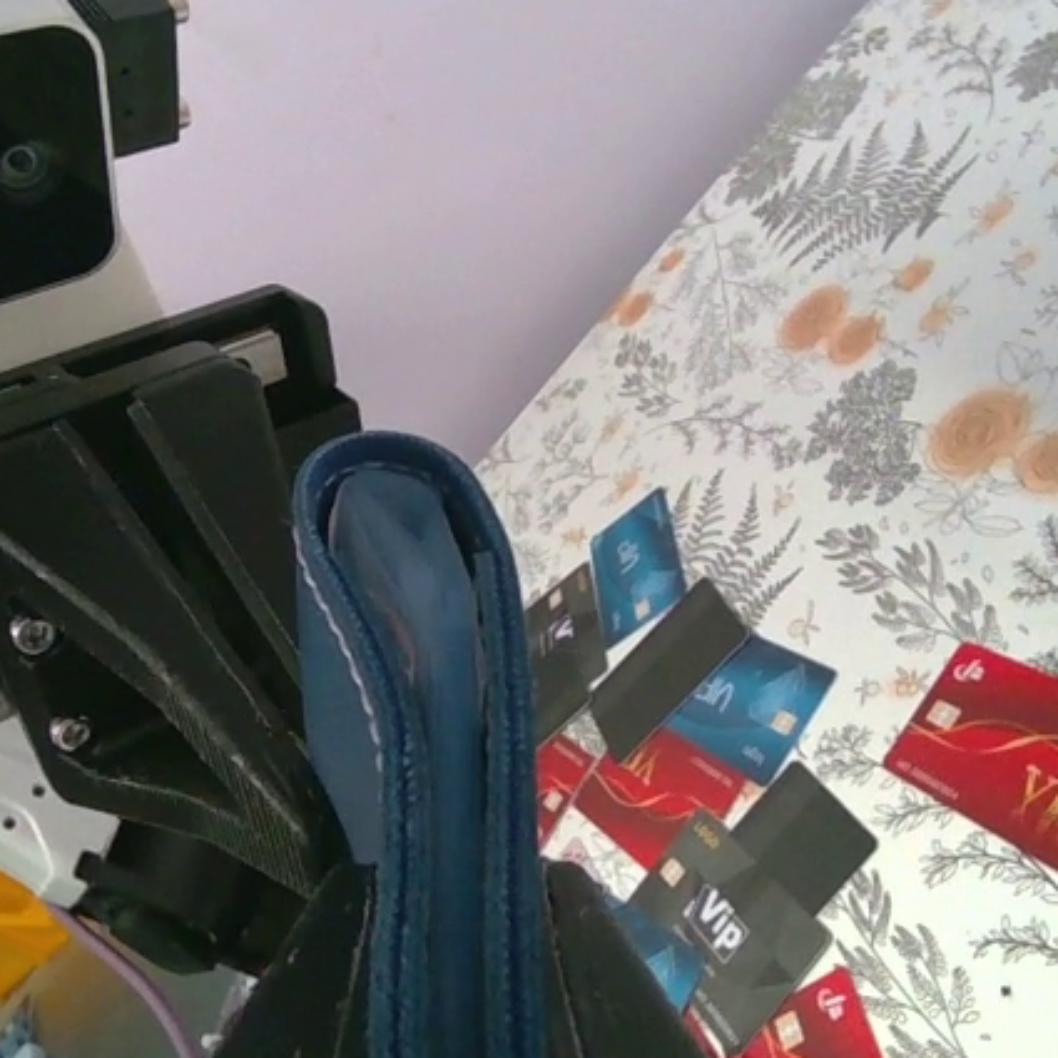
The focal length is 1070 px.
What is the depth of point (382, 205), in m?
0.712
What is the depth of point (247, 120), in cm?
67.2
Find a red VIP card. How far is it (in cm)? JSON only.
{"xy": [1049, 763], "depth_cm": 32.9}
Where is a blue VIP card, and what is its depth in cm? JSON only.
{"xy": [641, 578], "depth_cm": 54.7}
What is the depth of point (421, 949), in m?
0.075
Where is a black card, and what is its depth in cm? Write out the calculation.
Position in the image: (698, 633)
Endpoints: (600, 732), (728, 604)
Apparent span = √((728 - 600)² + (732 - 604)²) = 181 px
Real span ≈ 8.6 cm
Distance from the camera = focal length · real span / apparent span = 1070 · 8.6 / 181 = 50.8 cm
